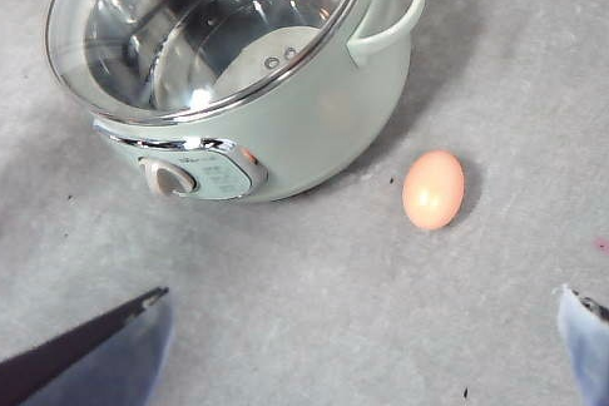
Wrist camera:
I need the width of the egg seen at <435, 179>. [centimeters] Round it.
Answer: 4 cm.
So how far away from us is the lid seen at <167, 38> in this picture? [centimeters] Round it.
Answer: 49 cm.
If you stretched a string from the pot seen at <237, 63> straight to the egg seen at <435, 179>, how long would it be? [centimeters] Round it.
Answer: 24 cm.
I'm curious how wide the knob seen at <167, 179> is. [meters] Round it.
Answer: 0.03 m.
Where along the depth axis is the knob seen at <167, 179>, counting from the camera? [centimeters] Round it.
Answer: 39 cm.
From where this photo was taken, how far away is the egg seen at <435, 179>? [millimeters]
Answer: 388 mm.
